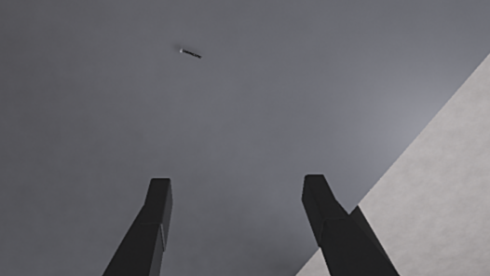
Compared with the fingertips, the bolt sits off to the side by 35 millimeters left.
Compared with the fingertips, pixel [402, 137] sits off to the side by 210 millimeters right.
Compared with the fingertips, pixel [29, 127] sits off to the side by 217 millimeters left.
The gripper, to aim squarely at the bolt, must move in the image up.
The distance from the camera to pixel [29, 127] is 346 millimeters.
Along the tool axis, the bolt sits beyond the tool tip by 189 millimeters.
